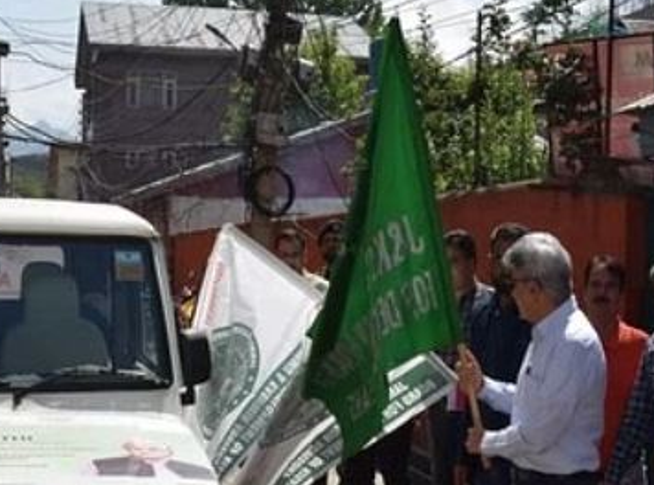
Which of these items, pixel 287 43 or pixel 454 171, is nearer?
pixel 287 43

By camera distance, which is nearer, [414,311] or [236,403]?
[414,311]

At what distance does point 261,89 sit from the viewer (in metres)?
14.6

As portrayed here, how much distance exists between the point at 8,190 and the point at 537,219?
26074mm

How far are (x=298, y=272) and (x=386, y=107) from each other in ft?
6.49

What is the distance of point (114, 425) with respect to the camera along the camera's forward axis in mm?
3489

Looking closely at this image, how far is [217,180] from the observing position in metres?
34.8

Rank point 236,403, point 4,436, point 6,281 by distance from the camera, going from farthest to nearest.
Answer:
point 236,403 → point 6,281 → point 4,436

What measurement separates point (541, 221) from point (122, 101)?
36.0 meters

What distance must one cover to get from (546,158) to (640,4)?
20.5 m

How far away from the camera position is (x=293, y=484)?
5.47 meters

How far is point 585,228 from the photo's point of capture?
1003cm

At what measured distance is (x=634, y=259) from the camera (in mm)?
9396

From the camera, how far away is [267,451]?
5589 millimetres

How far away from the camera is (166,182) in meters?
34.4

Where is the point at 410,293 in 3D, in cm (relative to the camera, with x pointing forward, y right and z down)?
(471, 32, 20)

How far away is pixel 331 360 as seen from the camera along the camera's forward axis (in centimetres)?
508

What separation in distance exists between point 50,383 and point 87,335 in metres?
0.30

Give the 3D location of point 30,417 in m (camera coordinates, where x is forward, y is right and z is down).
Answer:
(3.47, -0.88, 0.52)

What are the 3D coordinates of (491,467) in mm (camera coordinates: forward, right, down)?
(5149, 702, 966)

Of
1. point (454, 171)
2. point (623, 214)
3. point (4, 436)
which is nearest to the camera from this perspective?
point (4, 436)

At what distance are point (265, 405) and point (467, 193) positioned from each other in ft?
24.8

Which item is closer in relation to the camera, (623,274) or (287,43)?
(623,274)
